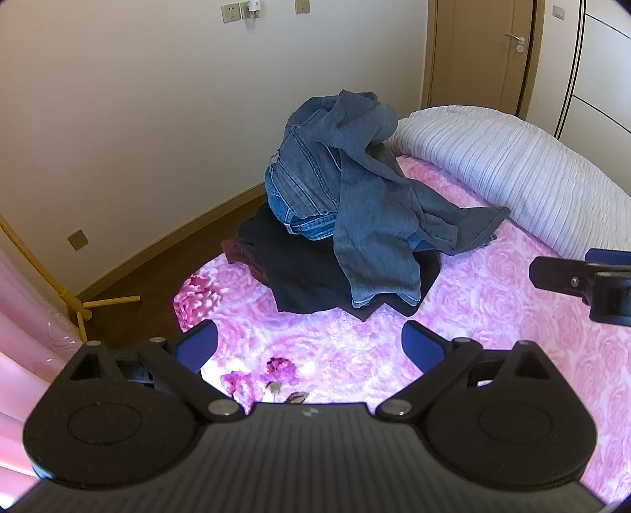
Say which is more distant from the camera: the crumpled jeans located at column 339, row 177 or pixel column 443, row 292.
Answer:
pixel column 443, row 292
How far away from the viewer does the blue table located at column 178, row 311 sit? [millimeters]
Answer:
not visible
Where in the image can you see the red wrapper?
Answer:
not found
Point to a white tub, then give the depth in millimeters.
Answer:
no white tub in view
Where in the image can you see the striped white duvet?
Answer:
column 512, row 173
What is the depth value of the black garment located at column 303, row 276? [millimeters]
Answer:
412
